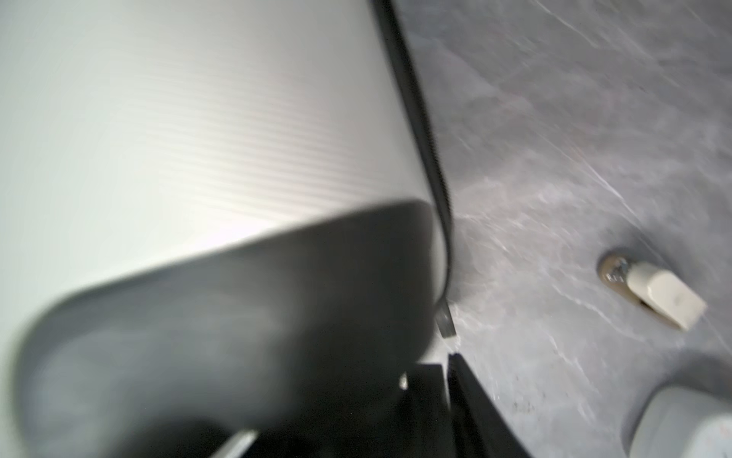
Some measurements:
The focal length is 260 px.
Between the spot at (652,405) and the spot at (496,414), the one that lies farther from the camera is the spot at (652,405).
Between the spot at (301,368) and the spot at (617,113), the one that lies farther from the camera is the spot at (617,113).
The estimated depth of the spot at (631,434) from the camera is 8.9 inches.
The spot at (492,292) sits 9.5 inches from the camera.
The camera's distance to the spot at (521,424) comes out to 9.4 inches.
